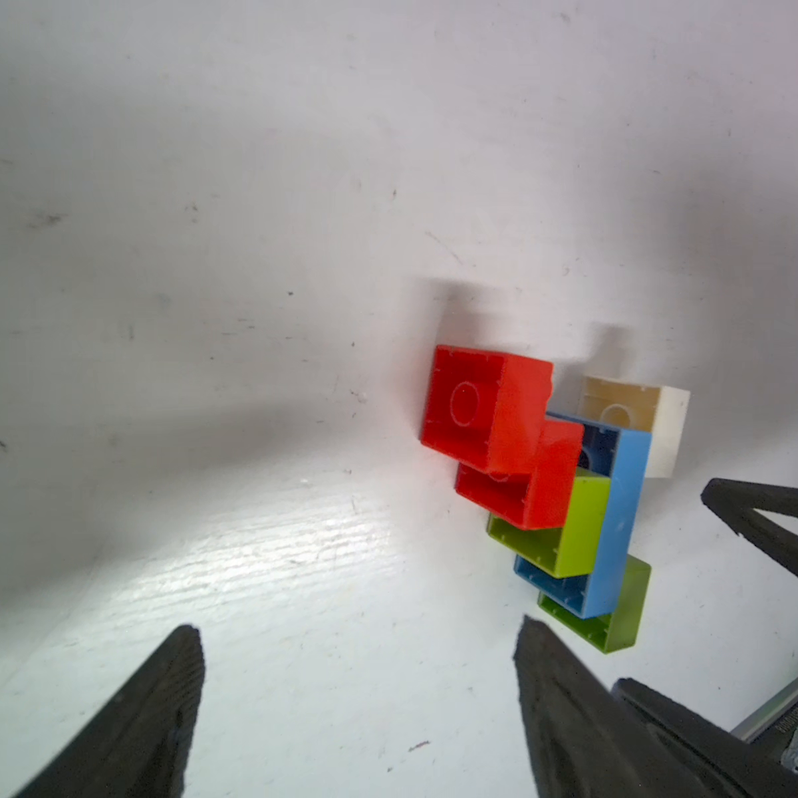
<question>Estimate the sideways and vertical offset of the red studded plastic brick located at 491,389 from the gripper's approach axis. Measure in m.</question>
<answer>0.036 right; 0.033 up</answer>
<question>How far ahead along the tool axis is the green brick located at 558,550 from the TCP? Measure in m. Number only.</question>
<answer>0.045</answer>
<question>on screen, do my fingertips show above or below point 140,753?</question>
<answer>above</answer>
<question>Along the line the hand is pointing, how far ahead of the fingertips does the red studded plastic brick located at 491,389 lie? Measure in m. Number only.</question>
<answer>0.050</answer>
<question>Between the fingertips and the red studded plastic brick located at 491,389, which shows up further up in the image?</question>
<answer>the red studded plastic brick located at 491,389</answer>
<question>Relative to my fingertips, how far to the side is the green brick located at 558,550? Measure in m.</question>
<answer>0.063 right</answer>
